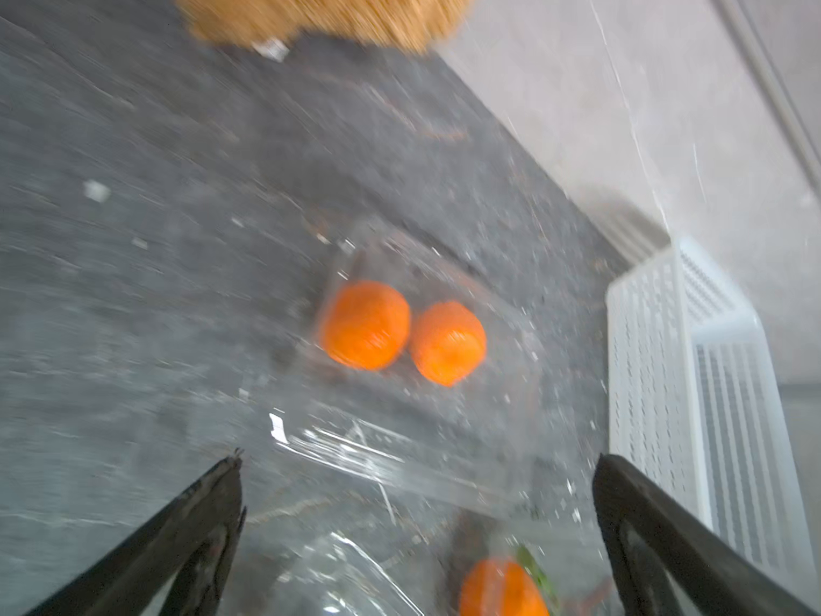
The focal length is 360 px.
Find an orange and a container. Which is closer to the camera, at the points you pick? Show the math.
Orange: pixel (366, 325), depth ≈ 21.8 cm
Container: pixel (441, 442), depth ≈ 28.8 cm
Comparison: 21.8 < 28.8
Closer to the camera: orange
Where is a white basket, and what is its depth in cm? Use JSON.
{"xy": [685, 399], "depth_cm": 34.2}
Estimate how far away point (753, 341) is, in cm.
51.3
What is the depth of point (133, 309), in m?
0.200
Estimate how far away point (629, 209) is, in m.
0.511
